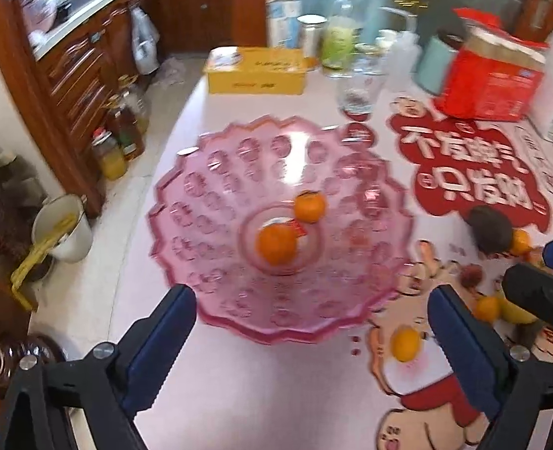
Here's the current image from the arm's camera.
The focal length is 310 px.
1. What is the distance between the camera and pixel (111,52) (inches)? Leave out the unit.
46.5
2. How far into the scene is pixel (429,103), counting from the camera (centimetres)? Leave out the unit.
54.3
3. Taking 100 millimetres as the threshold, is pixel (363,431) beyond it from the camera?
Yes
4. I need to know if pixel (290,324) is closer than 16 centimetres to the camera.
No
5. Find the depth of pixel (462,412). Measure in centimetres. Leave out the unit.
24.6
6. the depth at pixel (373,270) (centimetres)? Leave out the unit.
28.9
